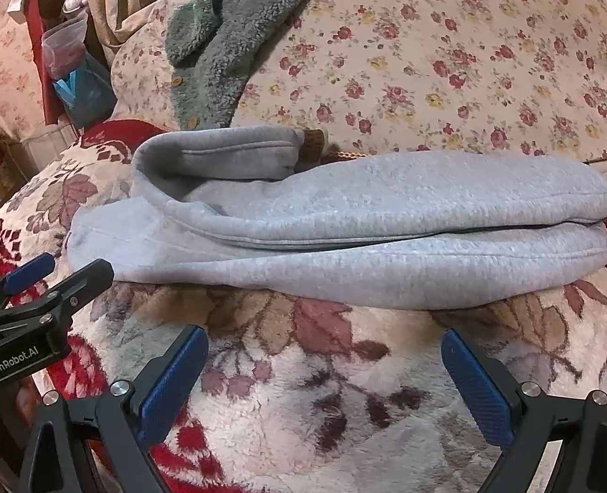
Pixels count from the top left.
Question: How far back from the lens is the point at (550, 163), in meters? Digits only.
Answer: 0.208

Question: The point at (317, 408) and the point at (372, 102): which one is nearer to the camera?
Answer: point at (317, 408)

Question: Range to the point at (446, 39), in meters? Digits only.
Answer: 0.290

